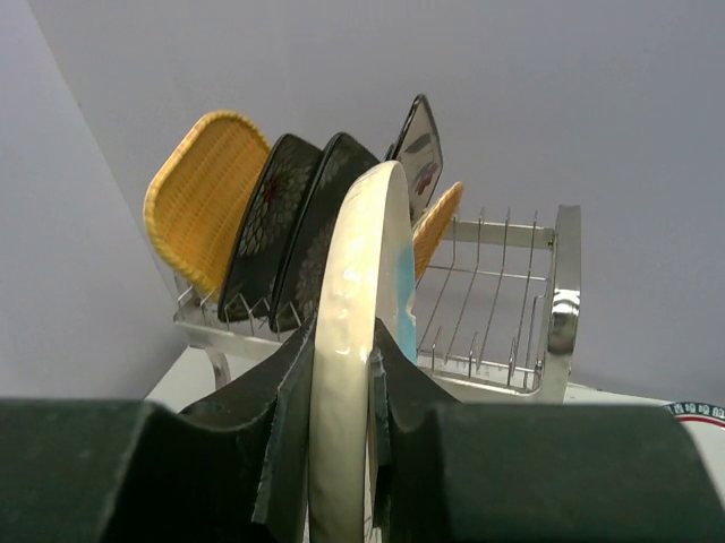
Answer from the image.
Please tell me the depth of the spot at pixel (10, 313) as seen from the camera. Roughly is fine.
26 inches

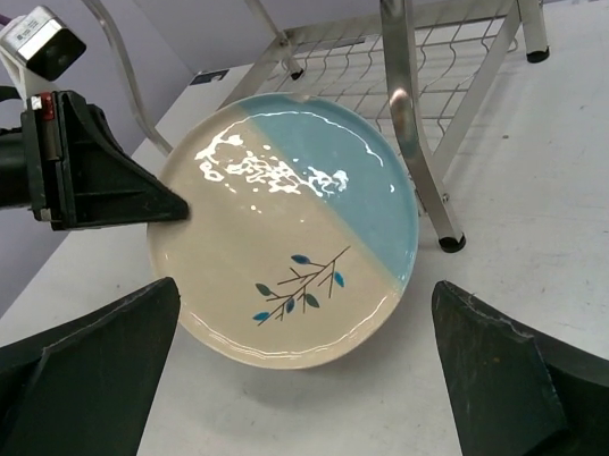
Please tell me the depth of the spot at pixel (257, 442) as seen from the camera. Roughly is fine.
15 inches

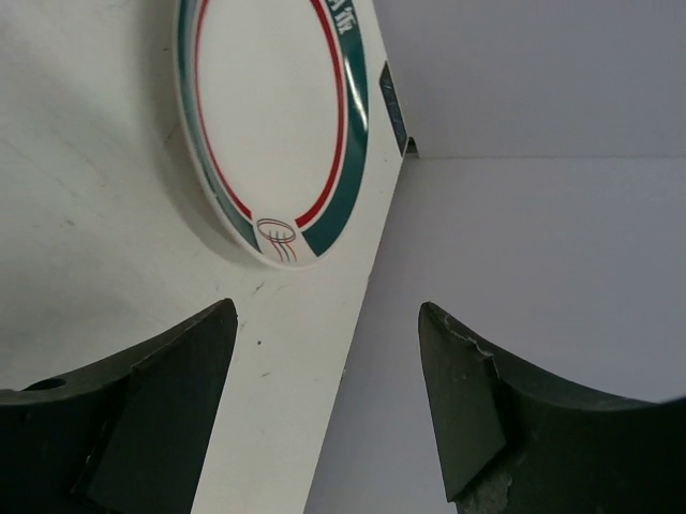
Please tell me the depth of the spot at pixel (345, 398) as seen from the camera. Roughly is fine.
17 inches

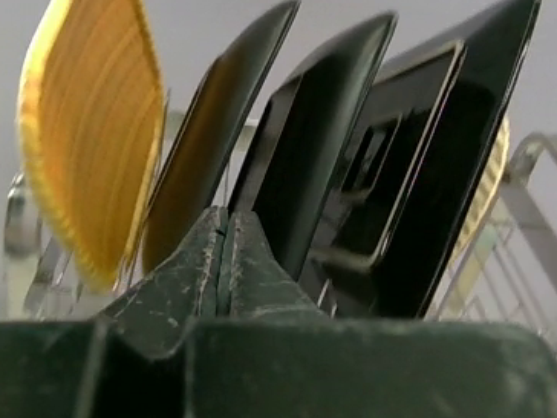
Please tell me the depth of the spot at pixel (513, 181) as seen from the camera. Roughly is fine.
21 inches

